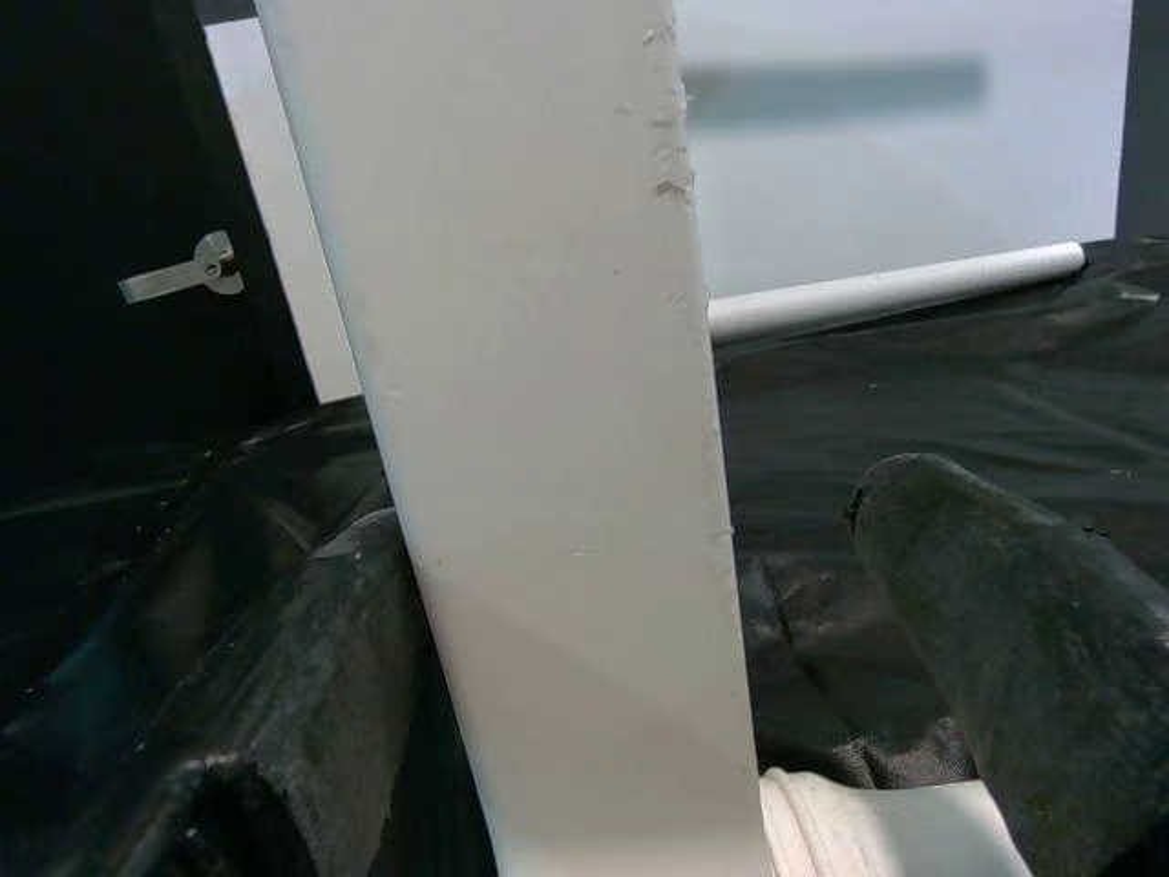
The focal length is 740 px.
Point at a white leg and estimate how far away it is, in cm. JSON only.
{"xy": [494, 147], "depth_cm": 6.9}
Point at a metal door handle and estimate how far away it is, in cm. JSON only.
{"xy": [212, 269], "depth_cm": 69.7}
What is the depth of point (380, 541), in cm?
8.3
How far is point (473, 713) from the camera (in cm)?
8.5
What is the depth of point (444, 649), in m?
0.084
